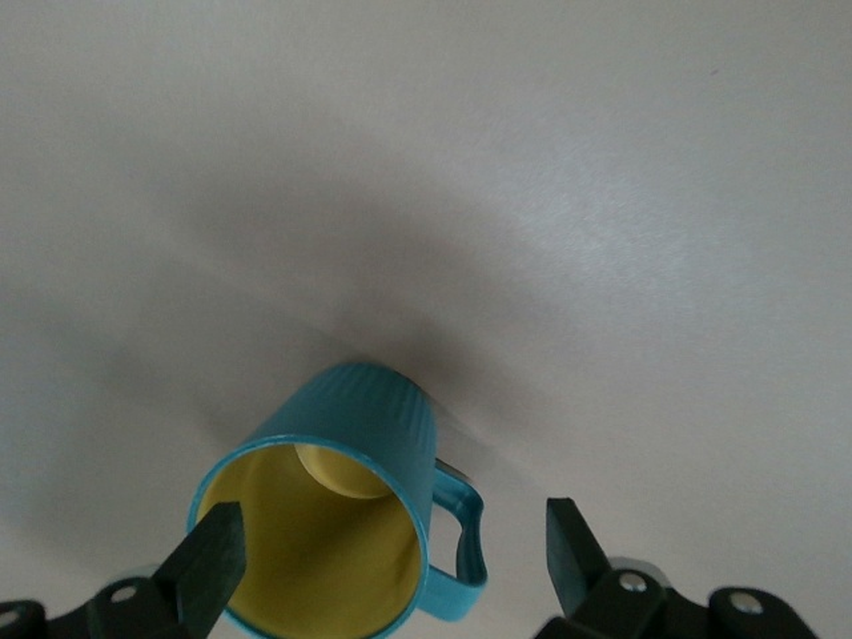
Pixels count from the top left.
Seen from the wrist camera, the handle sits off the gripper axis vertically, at 2.0 inches down.
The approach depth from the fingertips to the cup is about 3.4 inches.
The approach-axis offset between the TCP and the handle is 1.2 inches.
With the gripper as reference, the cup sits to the left.
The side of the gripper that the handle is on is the right.
